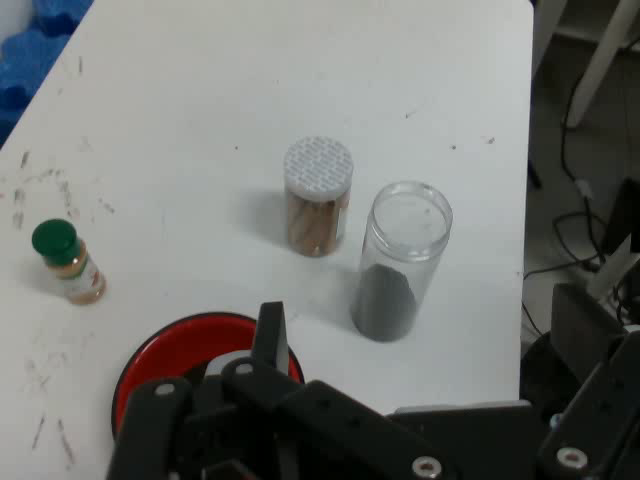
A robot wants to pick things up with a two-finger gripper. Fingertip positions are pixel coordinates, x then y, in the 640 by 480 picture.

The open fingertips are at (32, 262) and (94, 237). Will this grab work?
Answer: Yes

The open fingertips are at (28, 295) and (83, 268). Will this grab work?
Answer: No

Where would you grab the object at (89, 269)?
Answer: [[34, 270], [95, 237]]

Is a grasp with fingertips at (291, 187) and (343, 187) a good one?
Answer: No

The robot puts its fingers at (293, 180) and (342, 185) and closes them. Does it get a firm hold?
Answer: No

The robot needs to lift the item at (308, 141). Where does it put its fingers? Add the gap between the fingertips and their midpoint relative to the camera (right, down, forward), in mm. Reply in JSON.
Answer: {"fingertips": [[273, 180], [361, 185]], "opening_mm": 84, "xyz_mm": [-3, -53, 572]}

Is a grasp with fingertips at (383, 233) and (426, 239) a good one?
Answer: No

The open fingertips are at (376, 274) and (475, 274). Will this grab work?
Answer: No

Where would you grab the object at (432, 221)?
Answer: [[354, 221], [458, 251]]

